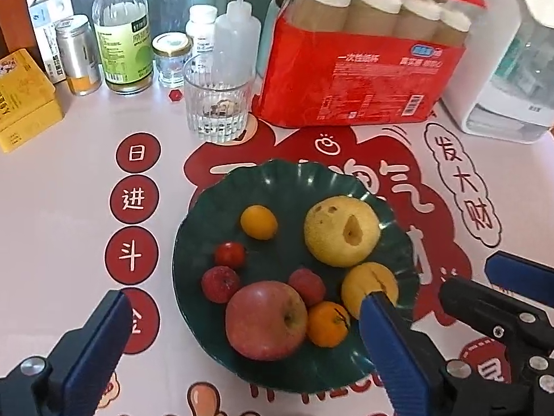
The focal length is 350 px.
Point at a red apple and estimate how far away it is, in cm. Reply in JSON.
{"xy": [267, 316], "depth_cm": 25.1}
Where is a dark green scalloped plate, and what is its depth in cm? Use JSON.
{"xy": [289, 187], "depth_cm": 37.4}
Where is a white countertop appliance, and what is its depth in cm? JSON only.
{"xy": [510, 69], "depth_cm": 37.8}
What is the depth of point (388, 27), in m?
0.33
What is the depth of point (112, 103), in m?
0.46
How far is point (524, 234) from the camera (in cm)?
39.0
